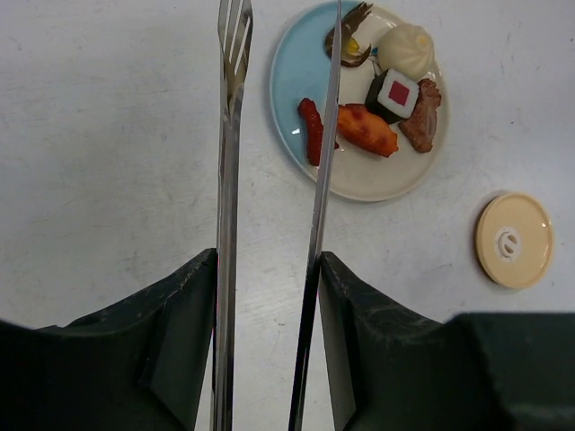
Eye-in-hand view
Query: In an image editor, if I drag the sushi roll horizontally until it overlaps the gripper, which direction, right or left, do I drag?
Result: left
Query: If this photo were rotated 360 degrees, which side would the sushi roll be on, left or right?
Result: right
